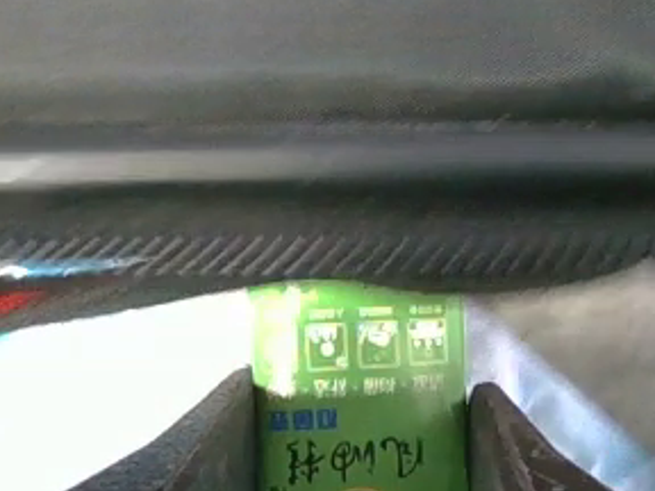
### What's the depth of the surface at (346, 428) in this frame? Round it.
0.13 m

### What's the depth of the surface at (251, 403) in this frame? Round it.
0.13 m

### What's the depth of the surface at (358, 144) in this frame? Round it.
0.07 m

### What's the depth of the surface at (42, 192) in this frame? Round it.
0.08 m

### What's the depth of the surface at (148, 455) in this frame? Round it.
0.11 m

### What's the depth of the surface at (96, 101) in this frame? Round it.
0.16 m

